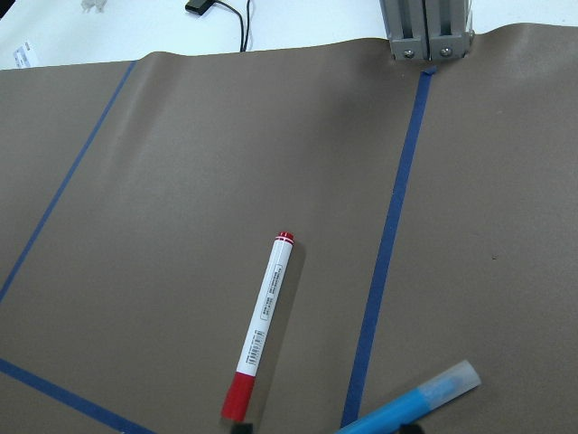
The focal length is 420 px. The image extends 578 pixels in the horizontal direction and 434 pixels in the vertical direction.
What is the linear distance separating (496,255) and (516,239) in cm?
1.8

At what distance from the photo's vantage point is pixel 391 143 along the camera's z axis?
0.363m

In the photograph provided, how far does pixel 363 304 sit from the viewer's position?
1.007 ft

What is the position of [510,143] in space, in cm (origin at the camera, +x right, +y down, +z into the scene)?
(17.2, -5.6, 32.3)

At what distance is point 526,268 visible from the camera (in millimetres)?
279

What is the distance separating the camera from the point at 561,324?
25.6 cm

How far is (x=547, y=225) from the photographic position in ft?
0.938

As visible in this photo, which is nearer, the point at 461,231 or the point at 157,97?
the point at 461,231

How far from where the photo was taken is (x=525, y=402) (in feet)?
0.804

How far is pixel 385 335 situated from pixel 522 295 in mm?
93

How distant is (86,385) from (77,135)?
0.329 meters

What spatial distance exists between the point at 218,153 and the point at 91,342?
0.713ft

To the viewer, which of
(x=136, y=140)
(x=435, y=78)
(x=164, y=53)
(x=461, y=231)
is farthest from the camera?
(x=164, y=53)

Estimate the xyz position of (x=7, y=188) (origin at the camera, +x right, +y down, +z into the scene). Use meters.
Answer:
(-0.371, -0.035, 0.548)

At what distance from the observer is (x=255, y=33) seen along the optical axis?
687mm

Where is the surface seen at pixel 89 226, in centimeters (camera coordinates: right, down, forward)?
(-21.8, 1.2, 45.5)

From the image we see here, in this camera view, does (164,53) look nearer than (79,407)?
No

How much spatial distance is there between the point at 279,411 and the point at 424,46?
329mm

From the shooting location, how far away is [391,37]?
0.381 metres

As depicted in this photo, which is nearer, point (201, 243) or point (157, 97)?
point (201, 243)

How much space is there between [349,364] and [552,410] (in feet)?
0.397

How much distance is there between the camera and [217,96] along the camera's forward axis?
47.9cm

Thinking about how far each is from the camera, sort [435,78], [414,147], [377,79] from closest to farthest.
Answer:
[414,147], [435,78], [377,79]
